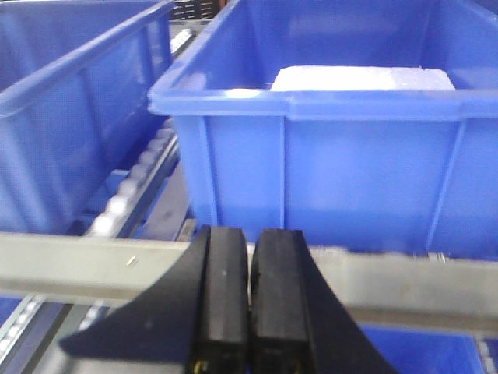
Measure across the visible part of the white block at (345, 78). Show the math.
True size ≈ 25.0 cm
Endpoints: (275, 78), (448, 78)
Apparent size = 448 − 275 = 173 px
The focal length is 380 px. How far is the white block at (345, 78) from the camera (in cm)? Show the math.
Distance = focal length × true size ÷ apparent size = 380 × 25.0 ÷ 173 = 54.9 cm
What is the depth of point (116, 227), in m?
0.466
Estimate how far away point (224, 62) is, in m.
0.549
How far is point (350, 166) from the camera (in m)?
0.344
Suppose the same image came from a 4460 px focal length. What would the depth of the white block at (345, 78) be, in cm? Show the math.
Distance = focal length × true size ÷ apparent size = 4460 × 25.0 ÷ 173 = 644.5 cm
